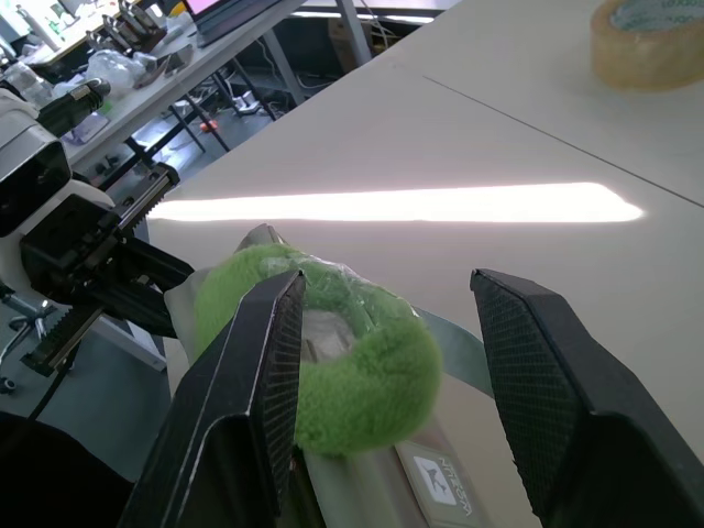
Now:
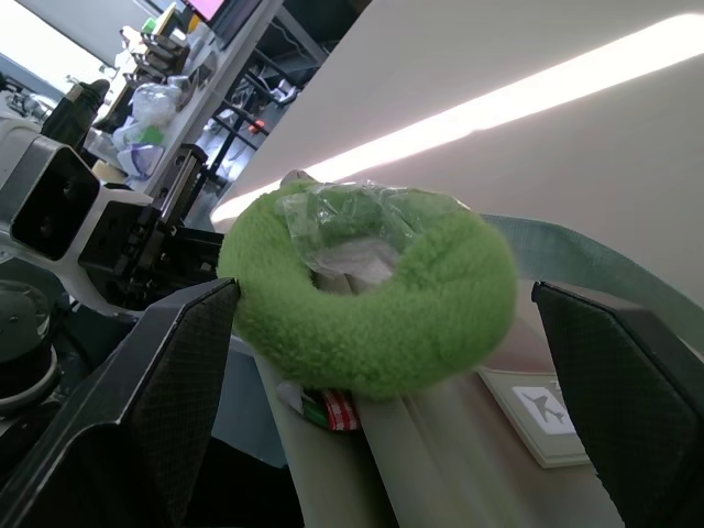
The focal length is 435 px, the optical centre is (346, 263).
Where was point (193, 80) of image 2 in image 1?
[160, 65]
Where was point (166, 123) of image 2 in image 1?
[119, 96]
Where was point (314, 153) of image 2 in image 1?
[267, 184]
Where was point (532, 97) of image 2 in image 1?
[473, 208]
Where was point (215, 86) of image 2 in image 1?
[182, 78]
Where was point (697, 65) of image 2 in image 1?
[597, 231]
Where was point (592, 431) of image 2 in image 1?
on the gripper
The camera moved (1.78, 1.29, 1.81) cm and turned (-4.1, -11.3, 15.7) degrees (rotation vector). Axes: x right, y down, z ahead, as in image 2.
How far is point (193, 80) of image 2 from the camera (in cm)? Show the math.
In image 1: (160, 65)
Lens distortion: small
Without the rotation = (160, 65) rotated by (4.1, 11.3, -15.7) degrees = (202, 87)
Shift in x = 202 − 193 = 9 px, too small to triangulate
Depth by eye ≈ 120.4 cm
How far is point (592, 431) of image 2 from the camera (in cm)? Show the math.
In image 1: it moves with the camera, so can't triangulate
Depth by eye ≈ 8.0 cm
